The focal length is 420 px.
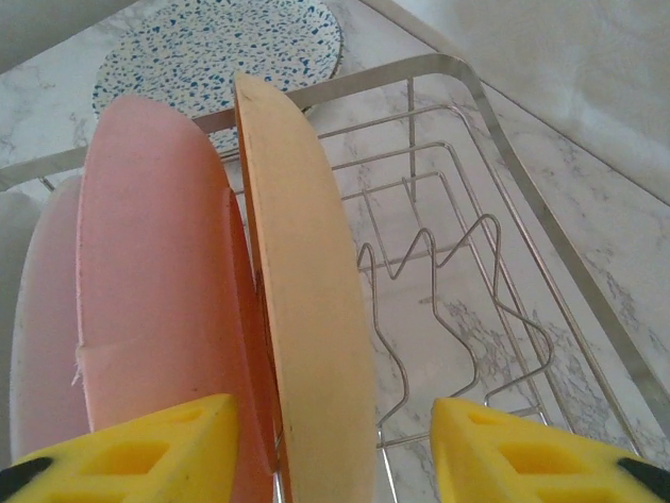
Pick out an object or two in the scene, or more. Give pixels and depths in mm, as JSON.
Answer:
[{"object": "orange plate", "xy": [312, 316], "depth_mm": 91}, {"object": "pink plate", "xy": [152, 263], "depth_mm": 96}, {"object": "speckled plate", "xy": [221, 45], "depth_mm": 436}]

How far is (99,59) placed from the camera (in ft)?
1.596

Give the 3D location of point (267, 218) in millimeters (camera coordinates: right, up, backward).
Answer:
(-15, 7, -90)

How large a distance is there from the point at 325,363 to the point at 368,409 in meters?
0.022

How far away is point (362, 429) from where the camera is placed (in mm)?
100

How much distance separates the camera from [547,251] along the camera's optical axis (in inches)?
11.55

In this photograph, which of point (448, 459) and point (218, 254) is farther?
point (218, 254)

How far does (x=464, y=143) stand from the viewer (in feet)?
1.144

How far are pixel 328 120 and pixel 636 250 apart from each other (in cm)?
26.2

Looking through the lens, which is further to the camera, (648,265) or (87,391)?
(648,265)

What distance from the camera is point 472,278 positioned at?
29.2cm

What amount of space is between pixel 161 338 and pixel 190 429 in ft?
0.083

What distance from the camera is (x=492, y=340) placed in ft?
0.886

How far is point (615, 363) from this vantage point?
0.253m

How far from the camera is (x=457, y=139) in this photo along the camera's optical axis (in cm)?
35.1

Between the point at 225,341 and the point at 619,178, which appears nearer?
the point at 225,341

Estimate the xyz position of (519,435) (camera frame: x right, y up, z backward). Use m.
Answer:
(0.032, -0.032, -0.071)

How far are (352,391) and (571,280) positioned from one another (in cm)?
24.1
